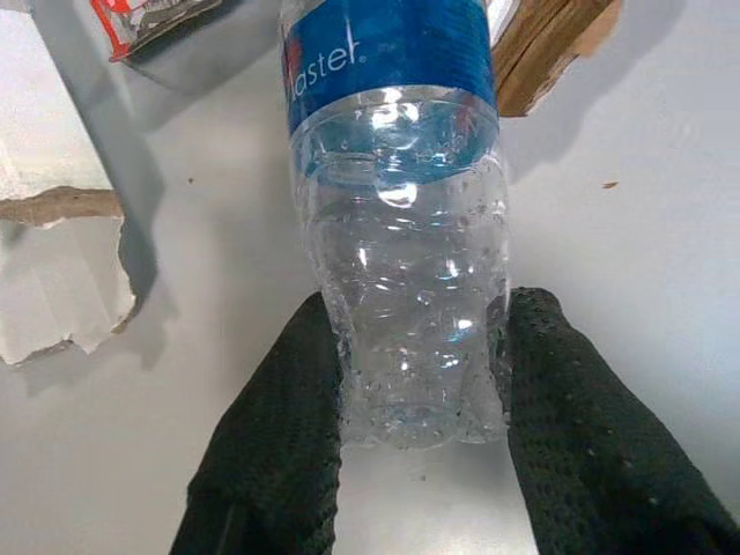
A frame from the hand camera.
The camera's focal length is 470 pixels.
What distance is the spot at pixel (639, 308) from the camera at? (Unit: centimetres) About 11.6 cm from the camera.
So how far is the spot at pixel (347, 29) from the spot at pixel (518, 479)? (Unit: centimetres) Best guess: 8.1 cm.
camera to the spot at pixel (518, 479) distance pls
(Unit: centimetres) Estimated at 7.7 cm.
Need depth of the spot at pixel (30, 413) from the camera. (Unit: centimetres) I'd estimate 15.3 cm.
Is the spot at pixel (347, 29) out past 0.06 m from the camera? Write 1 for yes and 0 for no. 1
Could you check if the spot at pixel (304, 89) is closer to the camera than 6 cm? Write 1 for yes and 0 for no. 0
